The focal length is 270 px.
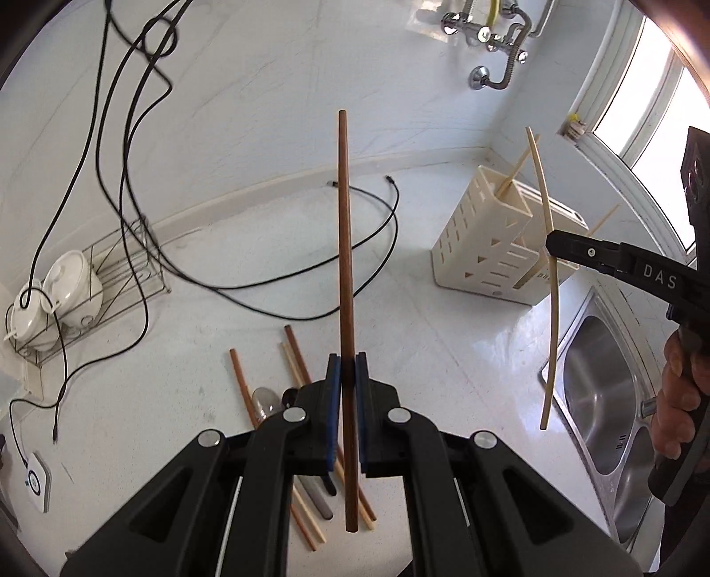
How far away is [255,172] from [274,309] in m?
0.219

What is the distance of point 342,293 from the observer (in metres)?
0.131

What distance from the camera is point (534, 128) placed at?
50.3cm

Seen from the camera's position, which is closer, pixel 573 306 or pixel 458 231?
pixel 458 231

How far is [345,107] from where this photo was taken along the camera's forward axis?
351 millimetres

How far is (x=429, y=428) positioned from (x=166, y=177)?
403mm

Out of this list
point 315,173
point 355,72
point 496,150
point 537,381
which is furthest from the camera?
point 496,150

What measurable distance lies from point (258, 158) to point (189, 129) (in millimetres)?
123

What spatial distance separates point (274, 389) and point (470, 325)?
27.5 cm

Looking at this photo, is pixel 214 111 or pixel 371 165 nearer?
pixel 214 111

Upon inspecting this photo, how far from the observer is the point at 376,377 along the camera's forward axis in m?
0.310

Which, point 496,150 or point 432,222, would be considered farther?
point 496,150

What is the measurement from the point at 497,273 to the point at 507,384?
0.518 ft

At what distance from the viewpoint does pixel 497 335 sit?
14.36 inches

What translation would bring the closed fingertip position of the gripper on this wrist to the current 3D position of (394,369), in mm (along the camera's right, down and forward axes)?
(52, 50, 186)

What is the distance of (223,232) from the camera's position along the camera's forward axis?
14.97 inches

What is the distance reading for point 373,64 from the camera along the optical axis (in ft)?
0.977

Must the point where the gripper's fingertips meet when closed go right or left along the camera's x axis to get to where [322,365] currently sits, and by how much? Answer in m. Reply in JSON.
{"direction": "left", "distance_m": 0.033}

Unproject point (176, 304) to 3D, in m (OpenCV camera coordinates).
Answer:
(-0.233, 0.009, 0.311)

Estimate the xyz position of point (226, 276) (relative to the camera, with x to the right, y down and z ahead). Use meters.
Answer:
(-0.170, -0.030, 0.344)

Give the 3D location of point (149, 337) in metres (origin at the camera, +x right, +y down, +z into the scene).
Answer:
(-0.262, 0.051, 0.281)

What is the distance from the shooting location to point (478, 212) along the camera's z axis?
0.277 metres

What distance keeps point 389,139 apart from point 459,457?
1.751 feet

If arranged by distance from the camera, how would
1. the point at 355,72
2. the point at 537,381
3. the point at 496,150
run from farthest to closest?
the point at 496,150
the point at 537,381
the point at 355,72

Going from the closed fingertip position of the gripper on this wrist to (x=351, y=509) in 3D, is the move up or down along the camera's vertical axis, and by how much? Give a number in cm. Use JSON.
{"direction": "down", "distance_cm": 7.7}

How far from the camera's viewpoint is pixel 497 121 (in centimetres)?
55.7

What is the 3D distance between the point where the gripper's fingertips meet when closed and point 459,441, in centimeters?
7.1
